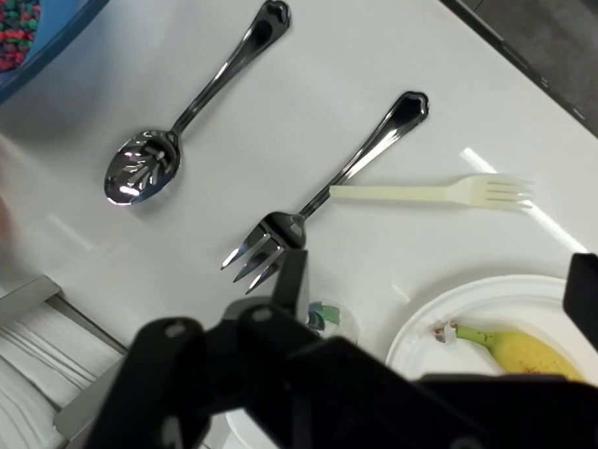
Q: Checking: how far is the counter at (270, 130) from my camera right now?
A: 38.6 centimetres.
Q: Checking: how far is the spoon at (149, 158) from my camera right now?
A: 40.9 centimetres.
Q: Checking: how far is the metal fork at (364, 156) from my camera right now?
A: 36.5 centimetres.
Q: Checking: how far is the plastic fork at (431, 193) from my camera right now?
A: 36.1 centimetres.
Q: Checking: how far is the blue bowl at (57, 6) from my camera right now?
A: 33.8 centimetres.
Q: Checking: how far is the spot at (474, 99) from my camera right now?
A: 33.1 centimetres.
